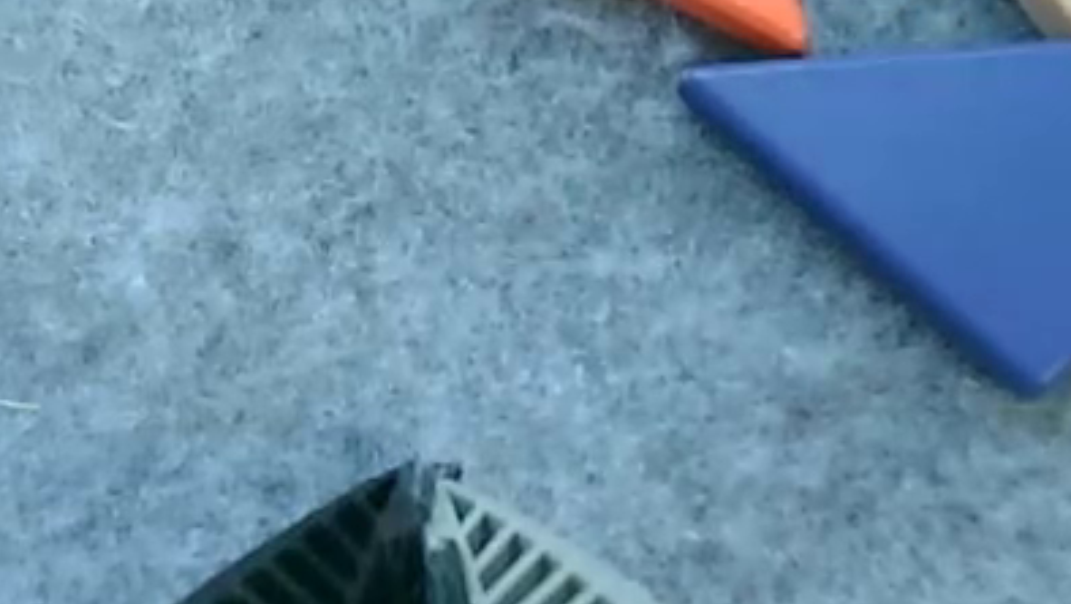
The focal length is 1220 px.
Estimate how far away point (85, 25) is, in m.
0.15
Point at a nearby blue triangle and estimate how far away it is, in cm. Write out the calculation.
Location: (1045, 191)
Edge pixels: (1011, 44), (1035, 391)
Size in pixels = √((1035 − 1011)² + (391 − 44)²) = 348 px
Real size ≈ 3.4 cm
Depth = focal length × real size ÷ size in pixels = 1220 × 3.4 ÷ 348 = 11.9 cm
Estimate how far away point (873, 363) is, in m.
0.13
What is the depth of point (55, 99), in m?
0.15
